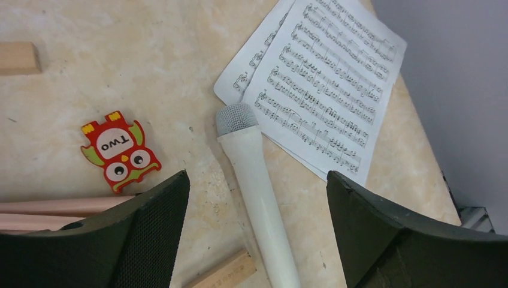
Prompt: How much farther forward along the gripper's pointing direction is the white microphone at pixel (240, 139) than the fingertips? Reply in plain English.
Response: Roughly 3.6 in ahead of the tips.

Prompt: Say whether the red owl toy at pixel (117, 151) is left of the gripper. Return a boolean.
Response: True

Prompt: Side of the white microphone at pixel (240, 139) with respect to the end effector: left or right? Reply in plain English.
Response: Left, I think.

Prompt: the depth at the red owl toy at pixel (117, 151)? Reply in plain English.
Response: The red owl toy at pixel (117, 151) sits about 9.4 in away.

